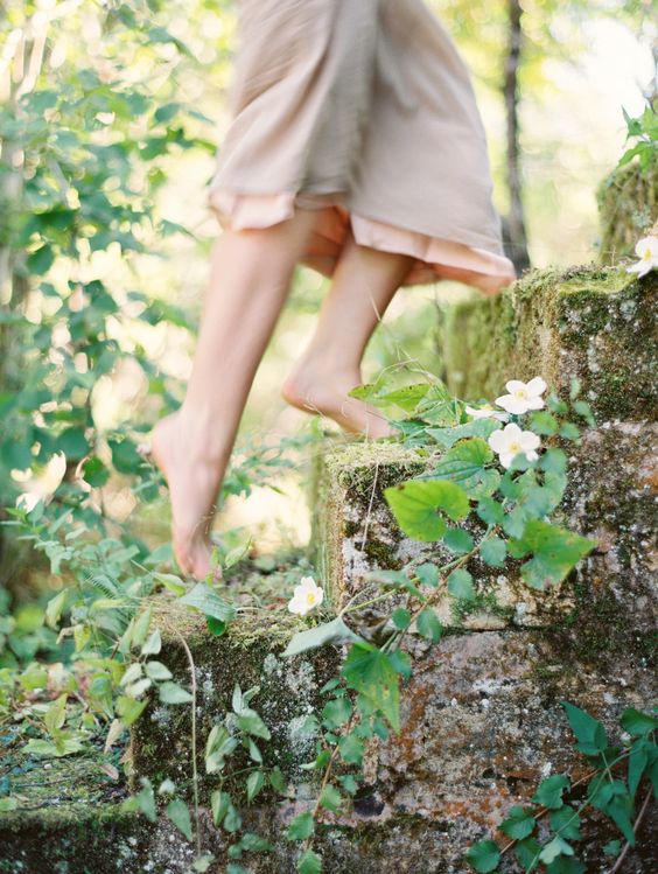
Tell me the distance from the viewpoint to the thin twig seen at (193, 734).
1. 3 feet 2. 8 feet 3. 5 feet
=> 3
